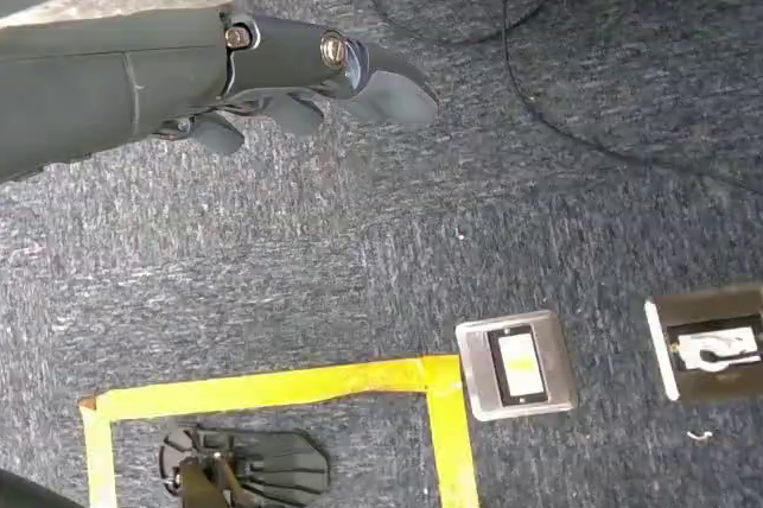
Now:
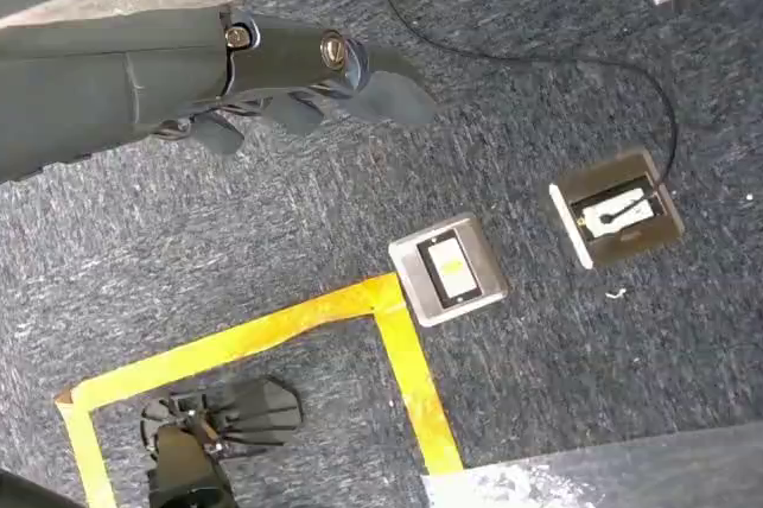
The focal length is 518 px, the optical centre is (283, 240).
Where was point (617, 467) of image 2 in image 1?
out of view
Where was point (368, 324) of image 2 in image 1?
[417, 403]
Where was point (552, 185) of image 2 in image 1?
[649, 302]
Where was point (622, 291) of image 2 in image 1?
[707, 434]
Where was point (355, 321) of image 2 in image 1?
[405, 396]
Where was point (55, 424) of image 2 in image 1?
[74, 426]
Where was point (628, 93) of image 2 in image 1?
[756, 221]
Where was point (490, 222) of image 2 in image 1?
[572, 326]
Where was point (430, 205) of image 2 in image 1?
[509, 294]
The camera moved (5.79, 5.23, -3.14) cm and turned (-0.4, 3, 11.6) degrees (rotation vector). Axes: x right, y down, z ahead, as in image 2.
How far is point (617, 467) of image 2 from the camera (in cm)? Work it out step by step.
Same point in image 1: out of view, so can't triangulate
Depth: about 61.0 cm
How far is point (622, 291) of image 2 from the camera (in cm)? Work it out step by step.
Same point in image 1: (707, 434)
Lens distortion: small
With the camera's turn undone = (707, 434) rotated by (0.4, -3, -11.6) degrees = (691, 339)
Parallax in x = 691 - 622 = 69 px
Pixels from centre = 691 - 283 = 408 px
Depth = (focal length * move right - pixels from centre * move ahead) / parallax = (518 * 5.79 - 408 * (-3.14)) / 69 = (2999.22 - (-1281.12)) / 69 = 4280.34 / 69 = 62.0 cm
